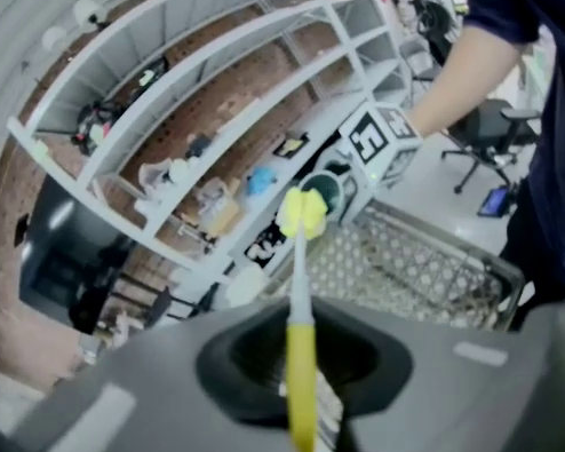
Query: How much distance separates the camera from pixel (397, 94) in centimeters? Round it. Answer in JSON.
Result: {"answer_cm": 147}
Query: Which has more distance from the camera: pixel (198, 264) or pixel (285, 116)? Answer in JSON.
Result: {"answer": "pixel (285, 116)"}
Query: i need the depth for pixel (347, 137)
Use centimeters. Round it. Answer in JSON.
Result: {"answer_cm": 20}
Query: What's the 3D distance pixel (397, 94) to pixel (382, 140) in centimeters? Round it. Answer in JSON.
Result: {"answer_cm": 236}
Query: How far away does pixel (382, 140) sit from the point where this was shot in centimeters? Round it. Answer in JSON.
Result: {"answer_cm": 16}
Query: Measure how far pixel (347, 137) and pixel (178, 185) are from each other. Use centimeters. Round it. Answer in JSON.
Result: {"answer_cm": 86}
